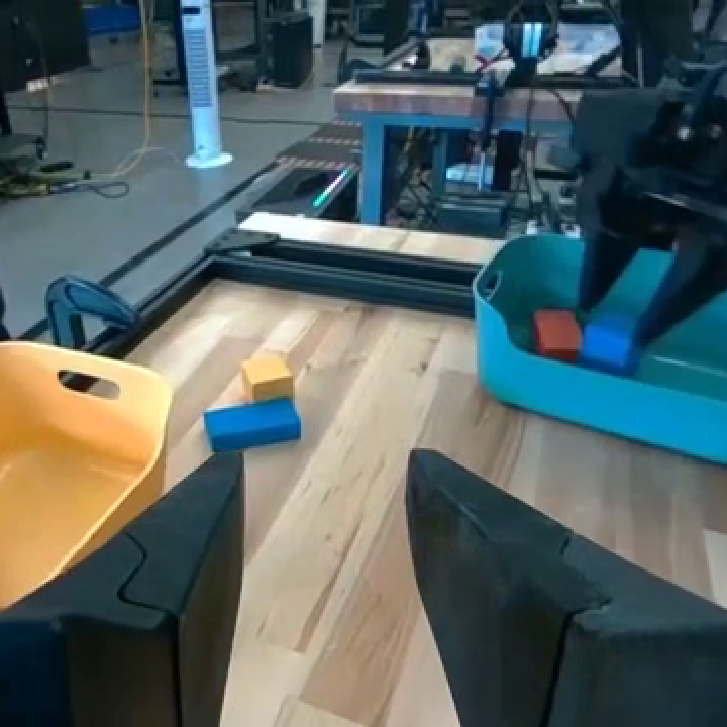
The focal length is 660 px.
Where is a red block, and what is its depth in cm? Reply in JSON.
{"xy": [558, 334], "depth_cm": 46.6}
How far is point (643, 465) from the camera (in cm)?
40.0
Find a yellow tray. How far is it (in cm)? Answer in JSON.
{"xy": [7, 463], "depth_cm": 41.1}
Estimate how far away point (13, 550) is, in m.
0.36
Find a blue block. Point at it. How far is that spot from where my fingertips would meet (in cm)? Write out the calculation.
Where the fingertips would meet: at (333, 483), depth ≈ 11.0 cm
Blue block: at (253, 425), depth ≈ 42.9 cm
Forward = object depth − fingertip depth = 42.9 − 11.0 = 31.9 cm
Right of the fingertips ≈ -2.3 cm
Down from the fingertips ≈ 1.7 cm
Straight-line distance = √(forward² + right² + down²) = √(31.9² + (-2.3)² + 1.7²) = 32.0 cm
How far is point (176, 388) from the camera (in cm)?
49.3
